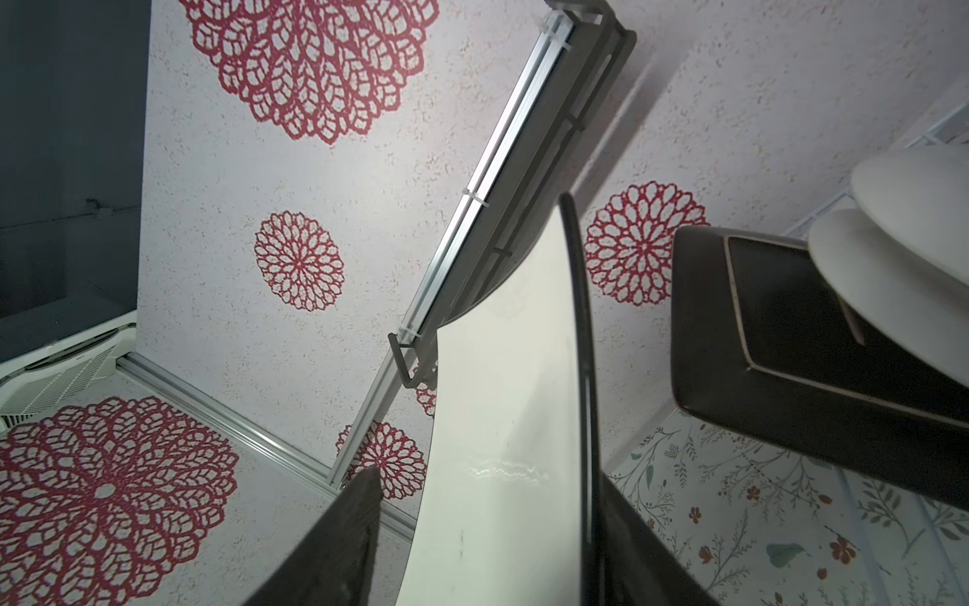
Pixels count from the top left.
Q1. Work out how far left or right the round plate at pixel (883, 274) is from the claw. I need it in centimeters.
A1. For the round plate at pixel (883, 274): 22.8 centimeters to the right.

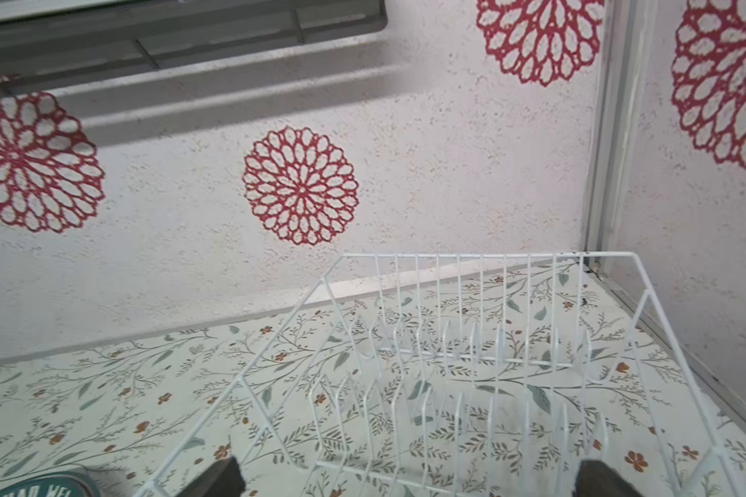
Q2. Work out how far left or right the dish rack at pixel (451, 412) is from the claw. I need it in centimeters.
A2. For the dish rack at pixel (451, 412): 4.5 centimeters to the right.

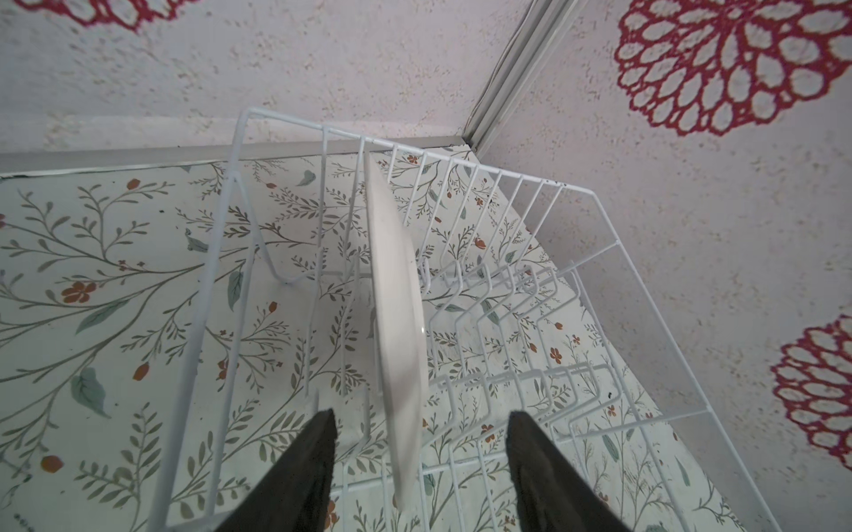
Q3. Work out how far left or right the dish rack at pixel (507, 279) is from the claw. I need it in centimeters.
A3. For the dish rack at pixel (507, 279): 10.6 centimeters to the right.

